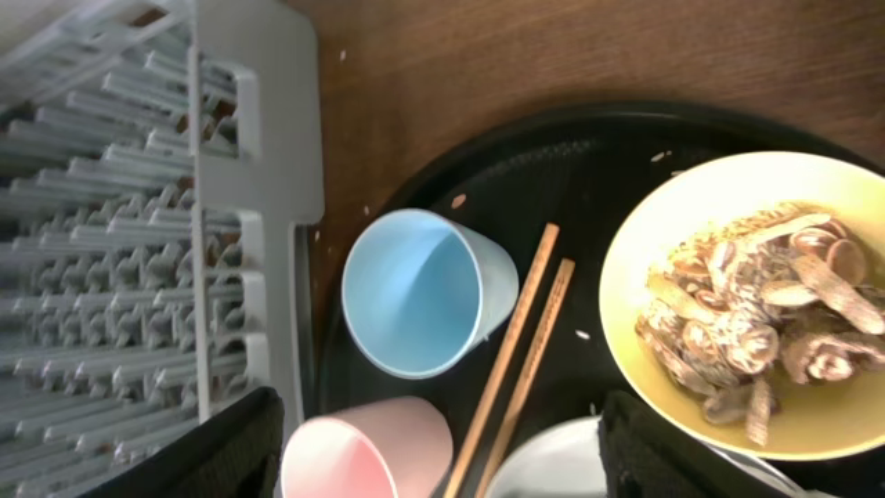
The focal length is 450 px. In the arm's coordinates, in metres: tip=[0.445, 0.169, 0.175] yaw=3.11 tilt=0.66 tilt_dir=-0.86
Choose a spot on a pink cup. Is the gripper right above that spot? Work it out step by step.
Pink cup: pixel (349, 464)
Going straight down, the gripper lands at: (585, 323)
Gap right in the picture ≈ -0.130 m
Gap up in the picture ≈ -0.088 m
Picture right, in the arm's axes = (cos(yaw), sin(yaw)) = (cos(3.11), sin(3.11)) = (-1.000, 0.032)
Picture up, in the arm's axes = (-sin(yaw), cos(yaw)) = (-0.032, -1.000)
Move = gap right × picture right + gap up × picture up = -0.130 × (-1.000, 0.032) + (-0.088) × (-0.032, -1.000) = (0.133, 0.084) m
Goal = tip + move = (0.445, 0.169) + (0.133, 0.084) = (0.578, 0.253) m
Length of the move = √(0.133² + 0.084²) = 0.157 m
Lined up (within 0.02 m)? 0.157 ≥ 0.02, so no
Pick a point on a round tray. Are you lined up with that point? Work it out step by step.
Round tray: pixel (567, 166)
Going straight down, the gripper lands at: (585, 323)
Gap right in the picture ≈ -0.010 m
Gap up in the picture ≈ 0.089 m
Picture right, in the arm's axes = (cos(yaw), sin(yaw)) = (cos(3.11), sin(3.11)) = (-1.000, 0.032)
Picture up, in the arm's axes = (-sin(yaw), cos(yaw)) = (-0.032, -1.000)
Move = gap right × picture right + gap up × picture up = -0.010 × (-1.000, 0.032) + 0.089 × (-0.032, -1.000) = (0.007, -0.089) m
Goal = tip + move = (0.445, 0.169) + (0.007, -0.089) = (0.452, 0.080) m
Length of the move = √(0.007² + (-0.089)²) = 0.089 m
Lined up (within 0.02 m)? 0.089 ≥ 0.02, so no
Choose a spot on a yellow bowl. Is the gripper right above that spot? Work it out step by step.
Yellow bowl: pixel (827, 426)
Going straight down, the gripper lands at: (585, 323)
Gap right in the picture ≈ 0.096 m
Gap up in the picture ≈ -0.029 m
Picture right, in the arm's axes = (cos(yaw), sin(yaw)) = (cos(3.11), sin(3.11)) = (-1.000, 0.032)
Picture up, in the arm's axes = (-sin(yaw), cos(yaw)) = (-0.032, -1.000)
Move = gap right × picture right + gap up × picture up = 0.096 × (-1.000, 0.032) + (-0.029) × (-0.032, -1.000) = (-0.095, 0.032) m
Goal = tip + move = (0.445, 0.169) + (-0.095, 0.032) = (0.350, 0.201) m
Length of the move = √((-0.095)² + 0.032²) = 0.100 m
Lined up (within 0.02 m)? 0.100 ≥ 0.02, so no
